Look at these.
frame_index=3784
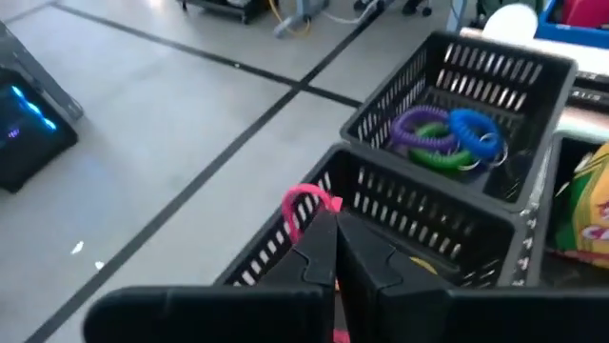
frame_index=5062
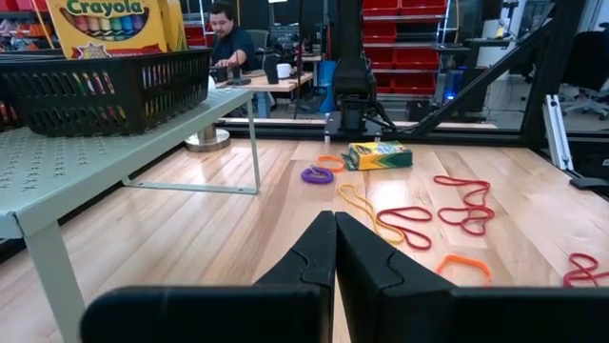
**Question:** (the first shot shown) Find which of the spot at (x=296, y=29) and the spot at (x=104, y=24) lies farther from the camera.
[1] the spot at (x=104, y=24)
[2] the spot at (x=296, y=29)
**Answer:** 1

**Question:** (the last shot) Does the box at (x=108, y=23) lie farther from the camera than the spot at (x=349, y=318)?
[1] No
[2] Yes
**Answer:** 2

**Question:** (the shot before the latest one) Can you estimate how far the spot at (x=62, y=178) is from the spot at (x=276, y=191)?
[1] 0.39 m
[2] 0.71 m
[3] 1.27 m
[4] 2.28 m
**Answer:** 3

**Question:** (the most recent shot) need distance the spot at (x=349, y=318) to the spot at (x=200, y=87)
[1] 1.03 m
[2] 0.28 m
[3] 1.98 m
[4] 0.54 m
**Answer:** 2

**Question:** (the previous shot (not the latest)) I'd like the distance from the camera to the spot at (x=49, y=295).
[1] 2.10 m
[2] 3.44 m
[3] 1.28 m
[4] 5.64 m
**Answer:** 3

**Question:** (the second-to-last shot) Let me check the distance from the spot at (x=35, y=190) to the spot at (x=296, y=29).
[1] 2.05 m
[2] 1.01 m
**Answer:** 1

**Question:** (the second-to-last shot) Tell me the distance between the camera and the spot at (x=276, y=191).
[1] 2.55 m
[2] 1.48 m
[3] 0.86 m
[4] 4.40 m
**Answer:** 2

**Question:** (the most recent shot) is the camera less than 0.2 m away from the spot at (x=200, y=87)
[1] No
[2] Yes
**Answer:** 1

